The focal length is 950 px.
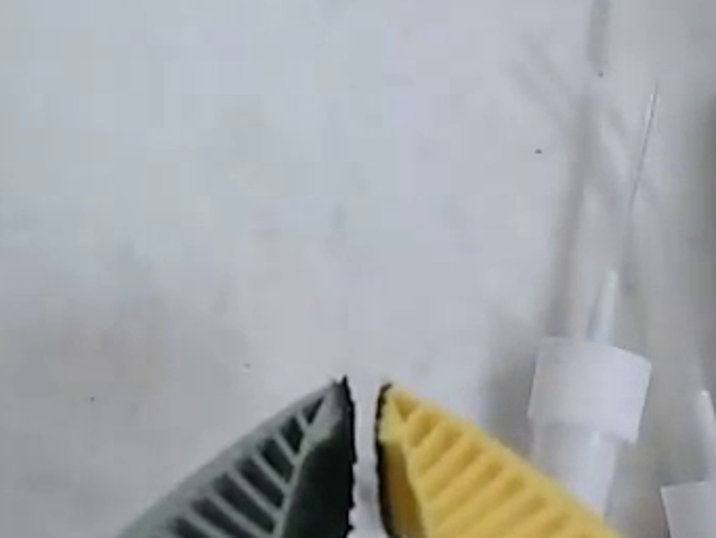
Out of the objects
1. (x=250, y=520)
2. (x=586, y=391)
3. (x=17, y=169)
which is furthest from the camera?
(x=17, y=169)

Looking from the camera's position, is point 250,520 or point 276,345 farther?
point 276,345

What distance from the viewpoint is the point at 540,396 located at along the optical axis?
190 mm

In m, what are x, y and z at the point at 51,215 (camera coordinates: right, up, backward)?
(-0.067, 0.012, -0.213)

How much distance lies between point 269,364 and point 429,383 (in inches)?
1.33

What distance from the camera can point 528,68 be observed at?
8.58 inches

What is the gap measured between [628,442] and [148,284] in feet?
0.35

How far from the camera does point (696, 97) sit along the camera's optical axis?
21.3 cm

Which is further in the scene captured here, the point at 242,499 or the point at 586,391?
the point at 586,391

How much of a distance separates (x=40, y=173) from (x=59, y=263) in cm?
2.2

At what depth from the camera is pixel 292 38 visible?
0.733 ft

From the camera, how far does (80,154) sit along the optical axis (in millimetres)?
218

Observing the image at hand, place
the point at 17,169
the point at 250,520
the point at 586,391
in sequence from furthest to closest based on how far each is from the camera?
the point at 17,169
the point at 586,391
the point at 250,520

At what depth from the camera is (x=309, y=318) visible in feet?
0.67

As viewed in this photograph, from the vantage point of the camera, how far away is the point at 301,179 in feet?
0.70

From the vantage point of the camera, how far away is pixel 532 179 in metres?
0.21

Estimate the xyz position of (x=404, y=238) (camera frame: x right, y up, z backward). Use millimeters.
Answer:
(10, 7, -207)

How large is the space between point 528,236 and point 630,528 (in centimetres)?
6.4

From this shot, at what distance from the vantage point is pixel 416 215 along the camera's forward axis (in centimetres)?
20.9

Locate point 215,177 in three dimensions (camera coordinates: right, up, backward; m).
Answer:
(-0.032, 0.021, -0.214)

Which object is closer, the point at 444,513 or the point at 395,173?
the point at 444,513

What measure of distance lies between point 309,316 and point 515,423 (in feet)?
0.16

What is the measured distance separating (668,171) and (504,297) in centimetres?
4.8
